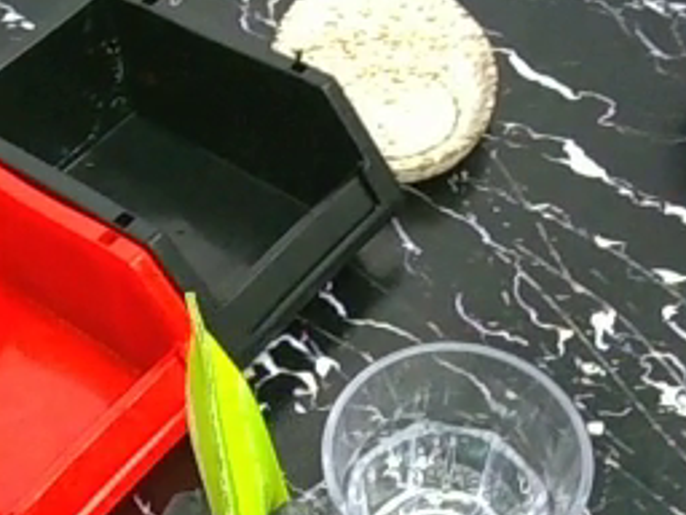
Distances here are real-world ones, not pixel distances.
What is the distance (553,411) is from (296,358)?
0.500 ft

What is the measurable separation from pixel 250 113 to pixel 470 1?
185mm

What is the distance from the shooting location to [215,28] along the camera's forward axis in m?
0.494

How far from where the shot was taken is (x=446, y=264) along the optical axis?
499 mm

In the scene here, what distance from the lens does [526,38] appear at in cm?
60.4

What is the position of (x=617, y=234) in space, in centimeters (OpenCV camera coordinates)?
(12.8, -0.9, 50.9)

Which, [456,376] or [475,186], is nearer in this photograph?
[456,376]

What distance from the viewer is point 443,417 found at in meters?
0.374

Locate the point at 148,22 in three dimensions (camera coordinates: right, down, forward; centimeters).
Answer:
(-9.3, -11.0, 50.9)

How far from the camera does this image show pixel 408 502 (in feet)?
1.321

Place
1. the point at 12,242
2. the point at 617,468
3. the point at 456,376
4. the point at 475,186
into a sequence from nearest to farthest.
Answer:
the point at 456,376, the point at 617,468, the point at 12,242, the point at 475,186

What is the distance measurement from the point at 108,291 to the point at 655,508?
0.776 ft

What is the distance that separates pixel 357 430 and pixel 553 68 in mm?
300

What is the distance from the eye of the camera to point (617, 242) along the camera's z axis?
505mm

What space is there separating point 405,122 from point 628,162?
11.2cm

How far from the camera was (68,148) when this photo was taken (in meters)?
0.537

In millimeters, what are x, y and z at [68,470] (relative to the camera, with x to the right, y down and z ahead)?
(-103, 79, 378)

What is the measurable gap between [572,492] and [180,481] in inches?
6.77

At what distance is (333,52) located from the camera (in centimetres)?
59.2

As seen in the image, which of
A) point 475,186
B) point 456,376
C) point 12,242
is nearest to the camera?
point 456,376

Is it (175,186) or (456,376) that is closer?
(456,376)

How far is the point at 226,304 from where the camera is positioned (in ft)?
1.394

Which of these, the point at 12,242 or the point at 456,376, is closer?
the point at 456,376
